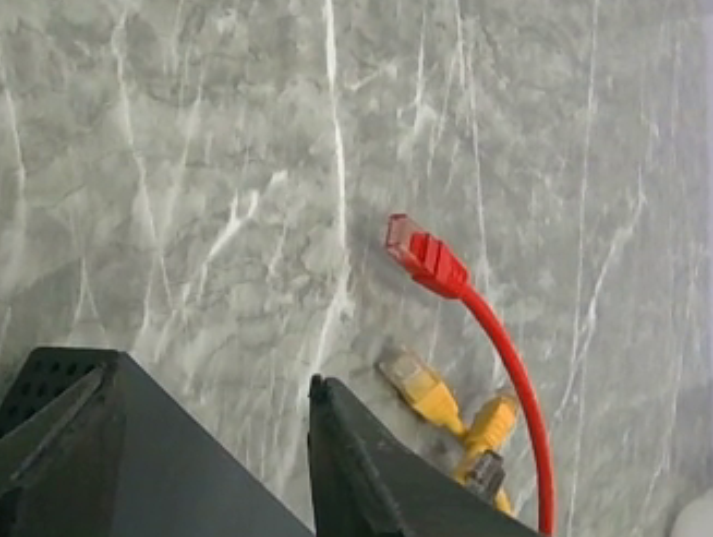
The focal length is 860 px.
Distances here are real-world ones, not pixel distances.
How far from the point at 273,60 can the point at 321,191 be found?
0.138ft

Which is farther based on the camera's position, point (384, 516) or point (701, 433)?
point (701, 433)

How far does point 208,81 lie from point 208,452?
9.5cm

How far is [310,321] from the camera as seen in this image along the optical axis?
252mm

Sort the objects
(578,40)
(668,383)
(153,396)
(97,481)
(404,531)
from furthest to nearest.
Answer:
1. (668,383)
2. (578,40)
3. (153,396)
4. (97,481)
5. (404,531)

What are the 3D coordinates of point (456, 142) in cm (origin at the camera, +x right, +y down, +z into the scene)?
(3.8, -4.9, 34.4)

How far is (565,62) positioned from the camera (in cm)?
46.6

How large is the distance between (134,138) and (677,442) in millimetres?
589

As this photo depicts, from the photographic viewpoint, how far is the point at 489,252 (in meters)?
0.37

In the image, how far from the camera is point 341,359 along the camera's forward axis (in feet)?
0.87

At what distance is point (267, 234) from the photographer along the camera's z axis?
235mm

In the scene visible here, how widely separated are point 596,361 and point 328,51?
30.1cm

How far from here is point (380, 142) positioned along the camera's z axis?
0.29 meters

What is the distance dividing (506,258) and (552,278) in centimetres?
6.1

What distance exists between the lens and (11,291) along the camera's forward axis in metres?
0.16

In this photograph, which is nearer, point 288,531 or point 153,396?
point 153,396

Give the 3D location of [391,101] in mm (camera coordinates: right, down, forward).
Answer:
(11, -57, 298)

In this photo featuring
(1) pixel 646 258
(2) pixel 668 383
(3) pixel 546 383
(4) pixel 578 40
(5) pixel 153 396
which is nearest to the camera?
(5) pixel 153 396

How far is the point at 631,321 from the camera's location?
22.44 inches

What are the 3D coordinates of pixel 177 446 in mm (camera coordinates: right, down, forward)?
(-35, 35, 165)

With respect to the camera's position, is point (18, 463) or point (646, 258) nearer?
point (18, 463)

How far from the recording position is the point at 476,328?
35.8cm

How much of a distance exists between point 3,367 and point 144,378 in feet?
0.09
